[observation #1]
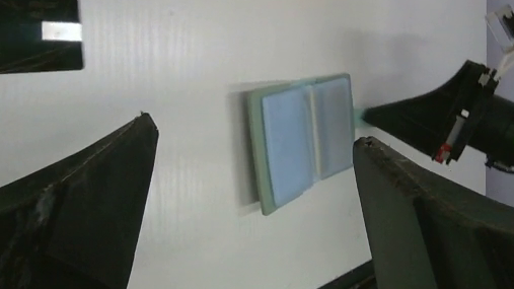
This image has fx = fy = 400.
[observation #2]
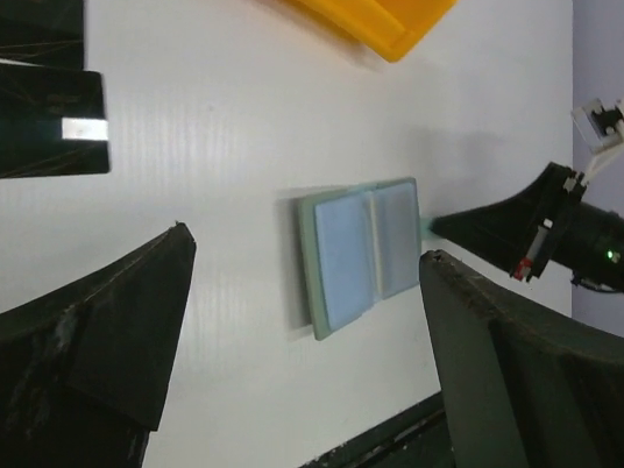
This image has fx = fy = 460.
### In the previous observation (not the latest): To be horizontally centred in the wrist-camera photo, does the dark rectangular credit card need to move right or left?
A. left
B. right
B. right

